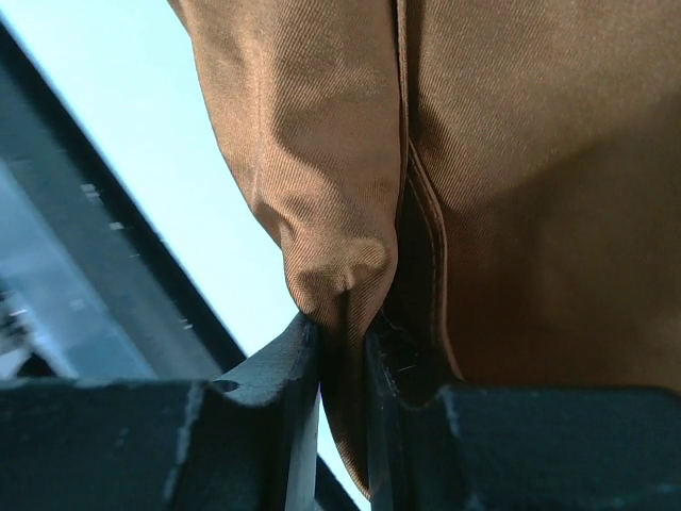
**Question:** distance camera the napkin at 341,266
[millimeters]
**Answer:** around 110mm

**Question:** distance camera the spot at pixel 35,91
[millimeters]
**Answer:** around 254mm

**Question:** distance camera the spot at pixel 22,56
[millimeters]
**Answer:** around 243mm

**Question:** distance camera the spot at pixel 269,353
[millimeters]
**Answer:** around 94mm

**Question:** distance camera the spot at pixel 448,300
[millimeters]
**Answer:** around 128mm

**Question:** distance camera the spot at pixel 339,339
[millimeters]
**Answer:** around 116mm

